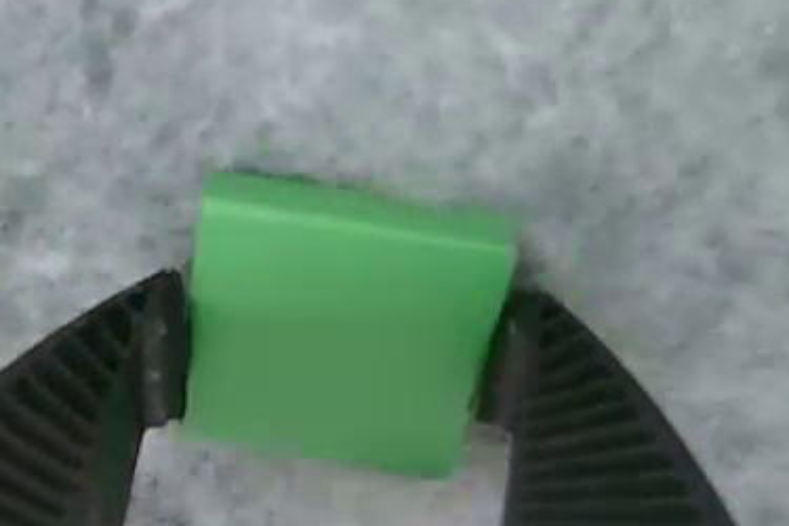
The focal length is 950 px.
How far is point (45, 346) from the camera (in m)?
0.105
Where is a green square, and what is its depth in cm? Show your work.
Pixel: (346, 308)
Opposite edges: (192, 301), (484, 350)
Apparent size = √((484 − 192)² + (350 − 301)²) = 296 px
Real size ≈ 3.4 cm
Distance = focal length × real size / apparent size = 950 × 3.4 / 296 = 10.9 cm
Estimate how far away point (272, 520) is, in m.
0.138
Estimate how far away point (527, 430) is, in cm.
9.6
